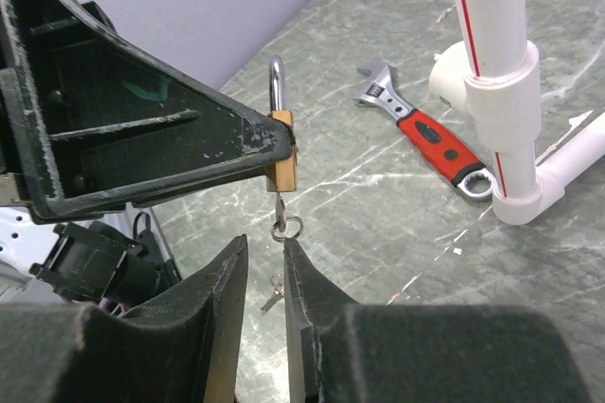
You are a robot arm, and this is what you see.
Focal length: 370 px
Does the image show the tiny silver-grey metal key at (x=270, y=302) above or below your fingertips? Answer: below
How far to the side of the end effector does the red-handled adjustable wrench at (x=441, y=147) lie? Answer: 17.1 cm to the right
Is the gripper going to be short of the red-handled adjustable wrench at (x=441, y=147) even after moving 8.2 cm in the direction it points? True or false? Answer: true
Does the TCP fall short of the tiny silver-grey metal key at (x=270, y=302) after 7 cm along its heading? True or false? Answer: true
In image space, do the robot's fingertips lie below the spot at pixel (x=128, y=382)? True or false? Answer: false
